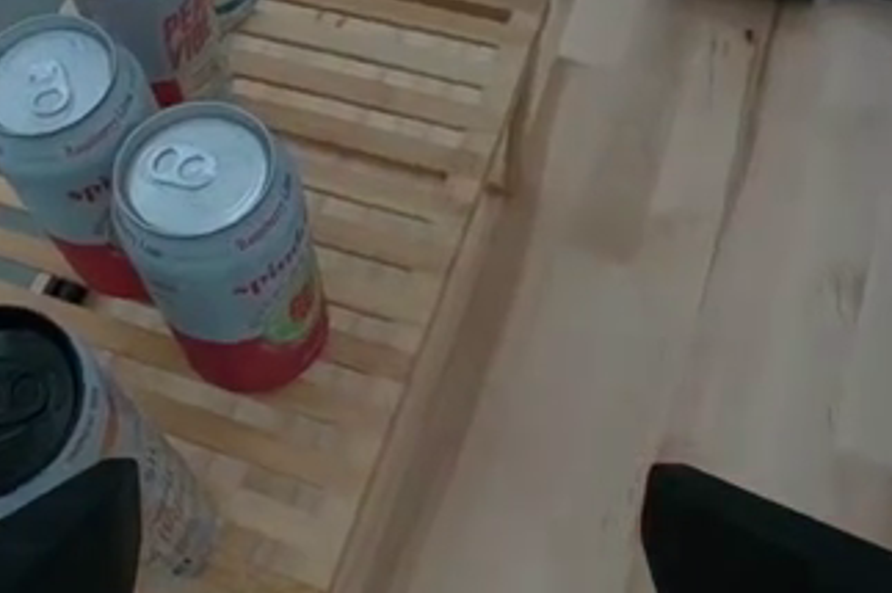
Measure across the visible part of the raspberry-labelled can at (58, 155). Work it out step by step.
Real span ≈ 8.6 cm
Endpoints: (55, 243), (65, 17)
Apparent span = √((65 − 55)² + (243 − 17)²) = 226 px
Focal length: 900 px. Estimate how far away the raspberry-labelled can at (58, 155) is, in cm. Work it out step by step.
Distance = focal length × real span ÷ apparent span = 900 × 8.6 ÷ 226 = 34.2 cm
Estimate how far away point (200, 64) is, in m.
0.402
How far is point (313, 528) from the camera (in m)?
0.359
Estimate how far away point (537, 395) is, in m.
0.550
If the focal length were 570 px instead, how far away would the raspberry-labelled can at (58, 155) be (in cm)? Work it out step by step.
Distance = focal length × real span ÷ apparent span = 570 × 8.6 ÷ 226 = 21.7 cm
